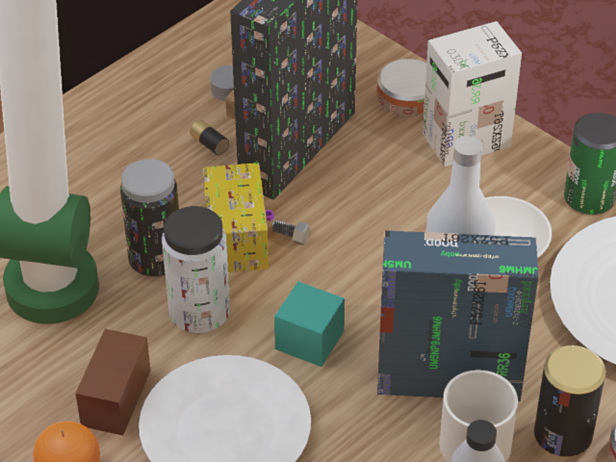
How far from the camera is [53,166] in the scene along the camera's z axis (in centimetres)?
186.6

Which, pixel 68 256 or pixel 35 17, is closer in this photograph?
pixel 35 17

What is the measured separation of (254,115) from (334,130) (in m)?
0.194

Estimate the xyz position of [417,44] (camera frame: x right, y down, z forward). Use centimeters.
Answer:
(22.9, -39.0, 347.6)

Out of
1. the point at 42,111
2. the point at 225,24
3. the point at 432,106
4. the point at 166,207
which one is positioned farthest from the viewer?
the point at 225,24

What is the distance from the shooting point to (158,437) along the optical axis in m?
1.856

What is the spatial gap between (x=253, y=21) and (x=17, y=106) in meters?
0.301

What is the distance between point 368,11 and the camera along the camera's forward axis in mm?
3554

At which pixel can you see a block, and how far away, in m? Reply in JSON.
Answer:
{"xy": [113, 381], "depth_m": 1.850}

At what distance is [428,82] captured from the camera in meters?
2.139

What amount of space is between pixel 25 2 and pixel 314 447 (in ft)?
1.908

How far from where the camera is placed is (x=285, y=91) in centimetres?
203.1

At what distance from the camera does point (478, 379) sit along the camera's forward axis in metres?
1.836

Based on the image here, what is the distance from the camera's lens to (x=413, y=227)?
6.880 feet

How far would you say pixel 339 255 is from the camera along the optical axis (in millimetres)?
2064

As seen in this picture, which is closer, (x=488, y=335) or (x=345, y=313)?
(x=488, y=335)

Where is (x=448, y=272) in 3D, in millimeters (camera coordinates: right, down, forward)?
(148, 44, 1756)

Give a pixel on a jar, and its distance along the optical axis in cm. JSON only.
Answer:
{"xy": [147, 213], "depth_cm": 195.3}

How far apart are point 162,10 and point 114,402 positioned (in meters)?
1.687
